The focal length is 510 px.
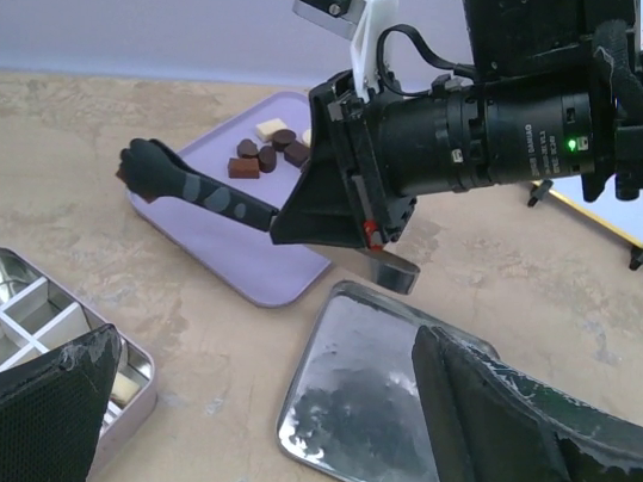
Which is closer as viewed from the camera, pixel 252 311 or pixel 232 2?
pixel 252 311

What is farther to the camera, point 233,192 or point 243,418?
point 243,418

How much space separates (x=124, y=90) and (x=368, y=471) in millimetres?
532

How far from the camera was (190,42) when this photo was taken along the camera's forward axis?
26.55 inches

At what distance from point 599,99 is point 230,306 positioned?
0.354 m

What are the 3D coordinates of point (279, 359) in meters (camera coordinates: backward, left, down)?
(-0.467, 0.039, 0.109)

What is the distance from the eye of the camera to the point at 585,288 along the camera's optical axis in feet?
2.055

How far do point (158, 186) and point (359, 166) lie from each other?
0.508 ft

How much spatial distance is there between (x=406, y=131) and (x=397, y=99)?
38 millimetres

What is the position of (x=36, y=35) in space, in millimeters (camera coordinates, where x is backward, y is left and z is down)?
(-624, 354, -255)

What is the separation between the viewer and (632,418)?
0.525m

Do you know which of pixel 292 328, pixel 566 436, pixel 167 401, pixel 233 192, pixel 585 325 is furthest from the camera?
pixel 585 325

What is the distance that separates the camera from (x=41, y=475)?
10.1 cm

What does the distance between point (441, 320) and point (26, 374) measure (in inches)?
18.97

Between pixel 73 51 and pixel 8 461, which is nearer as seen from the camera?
pixel 8 461

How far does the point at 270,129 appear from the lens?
0.641 m

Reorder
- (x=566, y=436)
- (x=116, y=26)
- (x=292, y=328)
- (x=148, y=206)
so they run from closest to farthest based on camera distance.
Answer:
1. (x=566, y=436)
2. (x=292, y=328)
3. (x=148, y=206)
4. (x=116, y=26)

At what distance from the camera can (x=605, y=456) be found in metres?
0.067

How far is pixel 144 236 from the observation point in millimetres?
514

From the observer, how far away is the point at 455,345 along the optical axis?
0.421 ft

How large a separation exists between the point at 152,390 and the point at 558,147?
321 millimetres

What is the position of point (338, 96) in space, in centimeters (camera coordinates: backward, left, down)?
(-27.7, -0.9, -7.8)

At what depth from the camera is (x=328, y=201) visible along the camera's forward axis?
317mm
